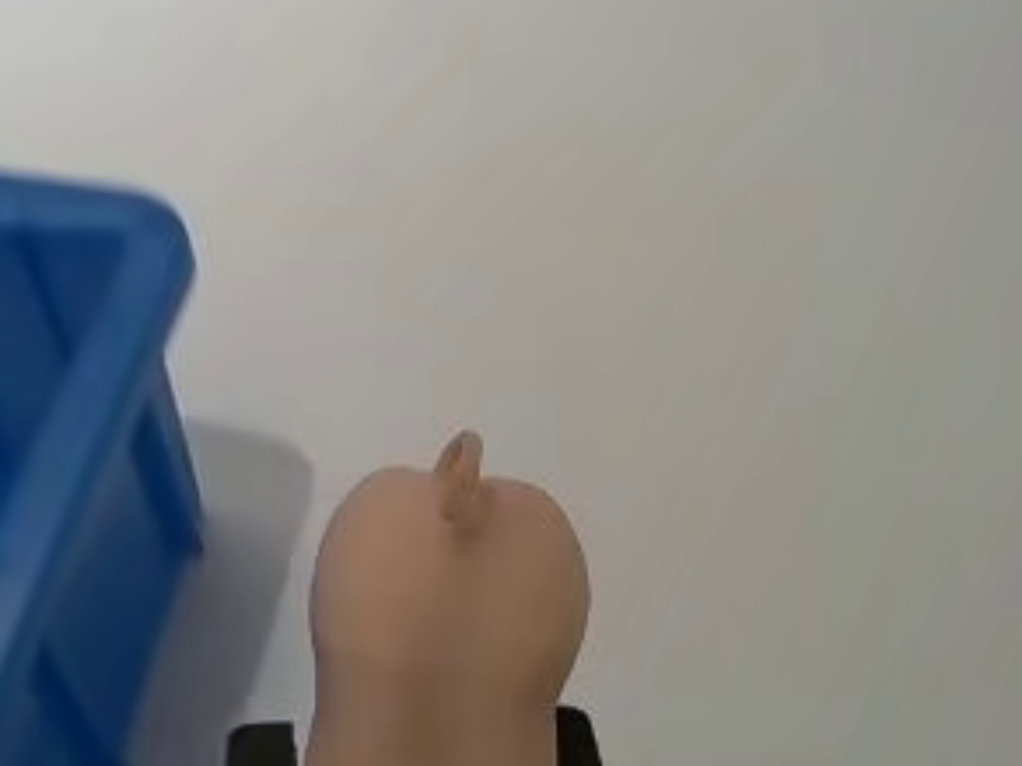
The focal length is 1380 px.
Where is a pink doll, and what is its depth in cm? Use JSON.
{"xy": [442, 666], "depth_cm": 14.5}
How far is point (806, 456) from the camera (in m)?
0.269
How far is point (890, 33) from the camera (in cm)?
35.1
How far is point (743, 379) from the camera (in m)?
0.283
